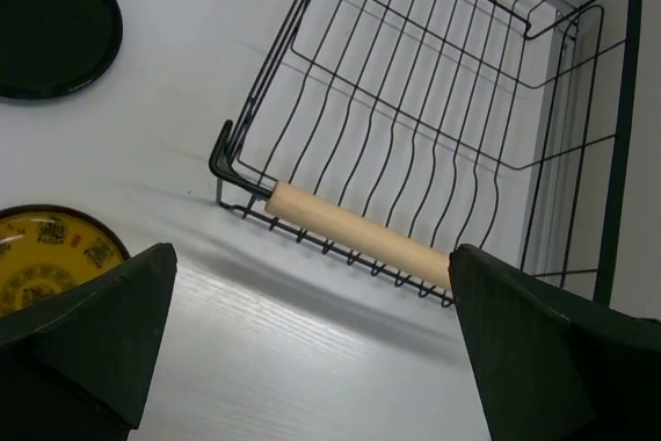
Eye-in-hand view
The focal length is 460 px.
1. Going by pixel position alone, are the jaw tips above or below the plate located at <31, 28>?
below
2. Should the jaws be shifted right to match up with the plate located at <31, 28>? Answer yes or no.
no
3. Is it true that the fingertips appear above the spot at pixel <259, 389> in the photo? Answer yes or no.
yes
